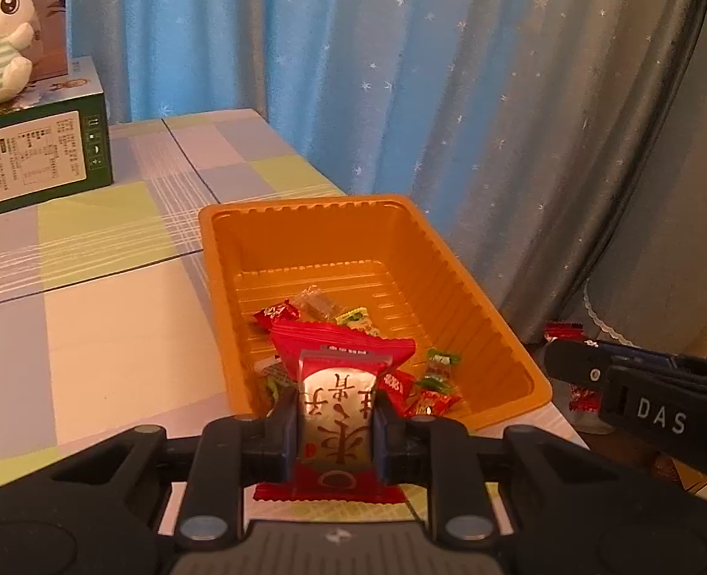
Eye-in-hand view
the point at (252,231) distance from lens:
42.2 cm
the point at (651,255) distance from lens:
95.1 cm
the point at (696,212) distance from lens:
82.9 cm
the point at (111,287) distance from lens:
39.1 cm
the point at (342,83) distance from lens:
85.7 cm
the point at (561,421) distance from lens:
36.1 cm
